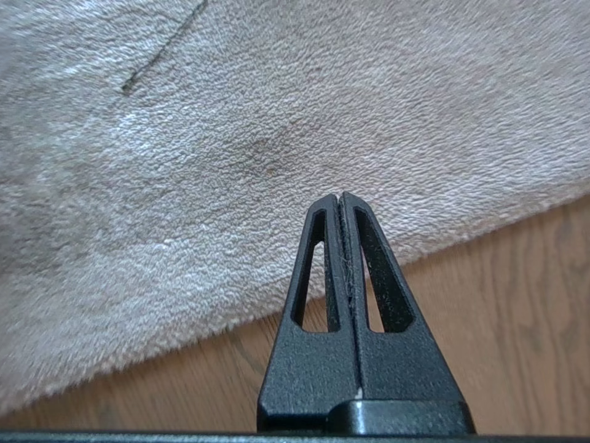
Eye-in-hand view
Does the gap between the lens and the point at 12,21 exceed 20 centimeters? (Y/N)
Y
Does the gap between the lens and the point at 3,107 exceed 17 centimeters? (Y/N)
Y
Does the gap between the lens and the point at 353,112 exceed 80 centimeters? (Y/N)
N
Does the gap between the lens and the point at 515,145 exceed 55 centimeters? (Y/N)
N
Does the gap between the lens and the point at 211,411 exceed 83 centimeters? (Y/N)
N
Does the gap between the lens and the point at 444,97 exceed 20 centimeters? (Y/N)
Y
